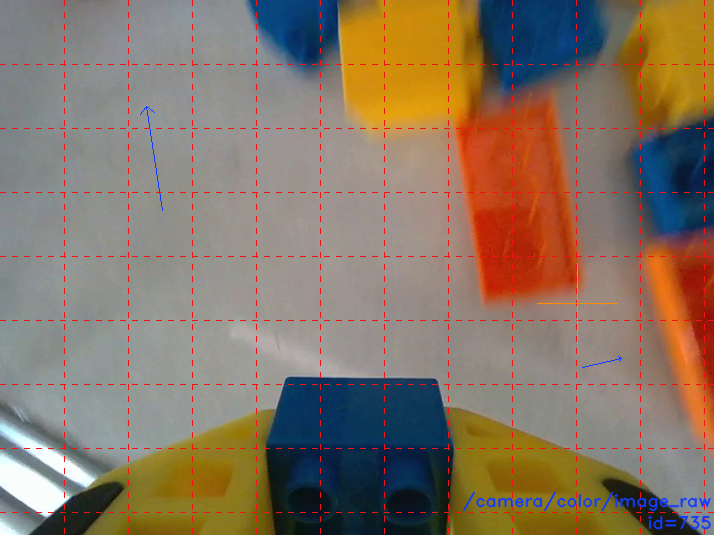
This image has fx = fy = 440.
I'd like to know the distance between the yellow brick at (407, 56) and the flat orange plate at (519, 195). around 0.057 m
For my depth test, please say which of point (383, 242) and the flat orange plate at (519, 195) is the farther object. point (383, 242)
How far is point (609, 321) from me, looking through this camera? around 0.150 m
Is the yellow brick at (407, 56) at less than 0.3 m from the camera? yes
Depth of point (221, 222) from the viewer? around 0.194 m
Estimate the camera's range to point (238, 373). around 0.195 m
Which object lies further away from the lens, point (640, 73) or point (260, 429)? point (640, 73)
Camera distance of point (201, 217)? around 0.197 m
